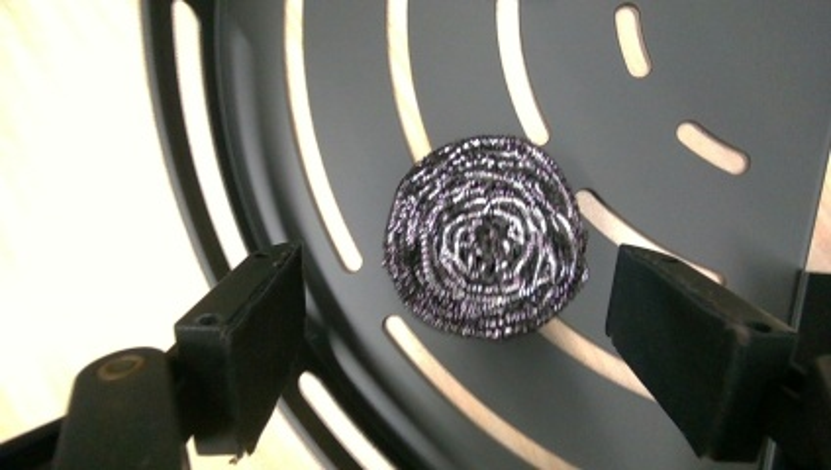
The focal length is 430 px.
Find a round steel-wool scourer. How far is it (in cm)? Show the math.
Location: (487, 239)
Endpoints: (387, 237), (586, 237)
Apparent size = 586 - 387 = 199 px
True size ≈ 5.5 cm
Depth = focal length * true size / apparent size = 430 * 5.5 / 199 = 11.9 cm
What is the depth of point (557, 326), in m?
0.15
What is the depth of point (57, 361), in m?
0.18
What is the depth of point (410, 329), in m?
0.16
